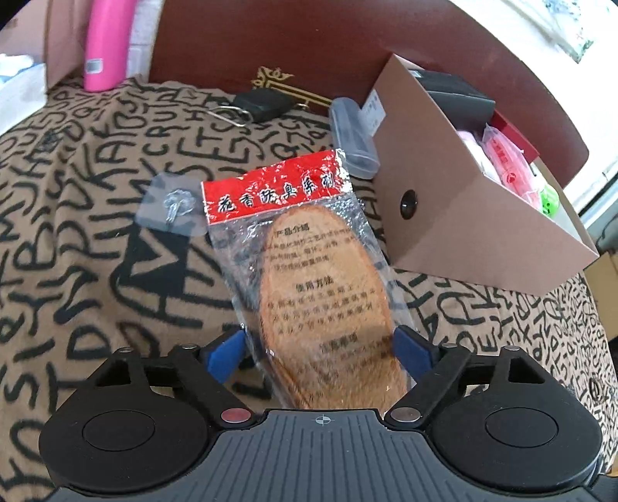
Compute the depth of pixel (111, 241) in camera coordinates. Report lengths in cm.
~15.5 centimetres

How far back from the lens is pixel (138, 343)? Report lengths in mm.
~131 millimetres

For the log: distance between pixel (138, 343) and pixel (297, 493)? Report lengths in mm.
~133 millimetres

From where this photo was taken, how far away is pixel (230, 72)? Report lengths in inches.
~12.5 inches

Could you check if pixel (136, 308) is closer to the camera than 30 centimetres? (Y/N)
Y

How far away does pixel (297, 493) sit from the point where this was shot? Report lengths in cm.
~3.8 centimetres

